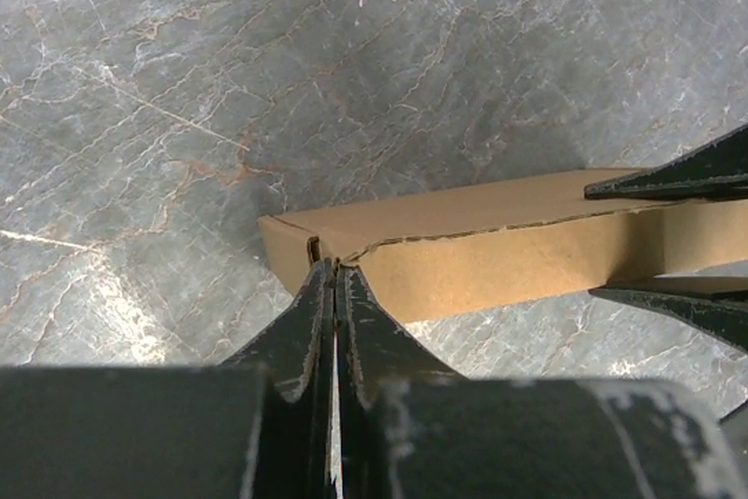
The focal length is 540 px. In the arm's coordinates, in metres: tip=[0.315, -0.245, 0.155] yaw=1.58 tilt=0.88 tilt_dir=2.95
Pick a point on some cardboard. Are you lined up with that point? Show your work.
Cardboard: pixel (440, 253)
Going straight down, the gripper lands at: (299, 255)
Error right in the picture ≈ 0.034 m
Error up in the picture ≈ 0.005 m
Picture right, in the arm's axes = (cos(yaw), sin(yaw)) = (cos(1.58), sin(1.58)) = (-0.009, 1.000)
Picture up, in the arm's axes = (-sin(yaw), cos(yaw)) = (-1.000, -0.009)
Move = error right × picture right + error up × picture up = 0.034 × (-0.009, 1.000) + 0.005 × (-1.000, -0.009) = (-0.005, 0.034) m
New position = tip + move = (0.315, -0.245) + (-0.005, 0.034) = (0.310, -0.211) m
Distance to move = √((-0.005)² + 0.034²) = 0.034 m
Lined up (within 0.02 m)? 0.034 ≥ 0.02, so no
